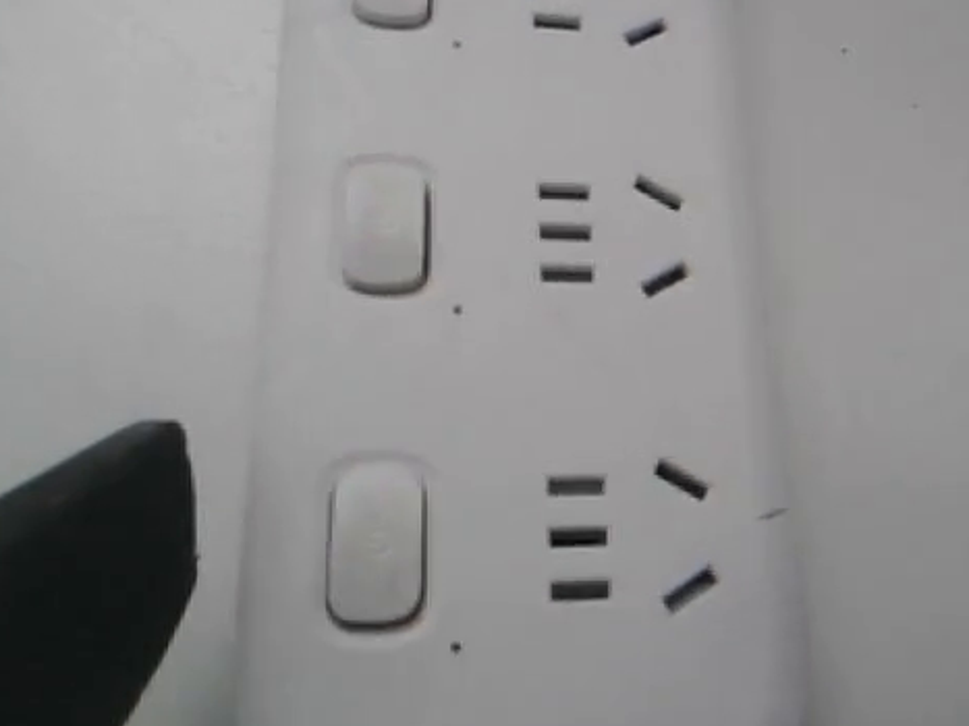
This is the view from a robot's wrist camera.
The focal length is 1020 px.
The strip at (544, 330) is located 3.1 cm from the end effector's fingertips.
